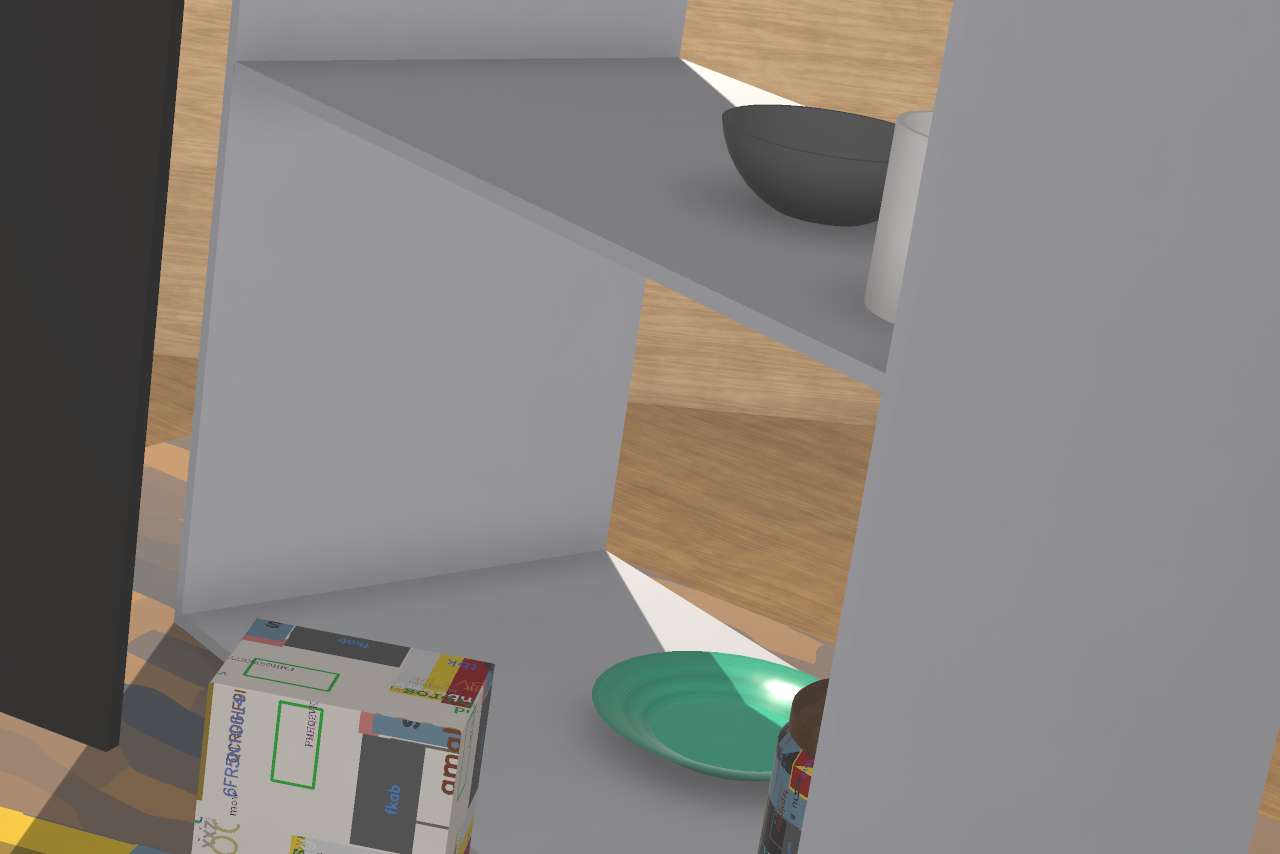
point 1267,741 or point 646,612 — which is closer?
point 1267,741

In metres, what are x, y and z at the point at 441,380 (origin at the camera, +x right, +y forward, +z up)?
(-0.114, 1.519, 0.027)

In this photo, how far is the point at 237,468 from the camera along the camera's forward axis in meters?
1.451

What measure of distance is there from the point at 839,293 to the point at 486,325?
0.456m

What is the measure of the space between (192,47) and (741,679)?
2.923 m

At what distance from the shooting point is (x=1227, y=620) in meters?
1.189

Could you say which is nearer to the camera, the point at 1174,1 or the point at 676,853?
the point at 1174,1

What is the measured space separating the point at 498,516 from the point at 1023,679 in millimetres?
535

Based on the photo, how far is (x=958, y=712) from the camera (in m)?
1.090

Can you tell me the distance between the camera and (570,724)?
1.401m

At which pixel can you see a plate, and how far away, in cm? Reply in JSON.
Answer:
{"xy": [702, 709], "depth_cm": 143.3}

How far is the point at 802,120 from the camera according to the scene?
126.7 centimetres

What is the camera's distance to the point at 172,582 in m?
1.522

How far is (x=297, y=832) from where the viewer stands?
1020 mm

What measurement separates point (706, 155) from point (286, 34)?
23.7 cm

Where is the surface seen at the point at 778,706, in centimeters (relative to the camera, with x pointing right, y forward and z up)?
(7.6, 144.5, -15.3)

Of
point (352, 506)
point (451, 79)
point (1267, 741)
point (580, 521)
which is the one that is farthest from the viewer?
point (580, 521)

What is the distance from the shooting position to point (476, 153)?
49.04 inches
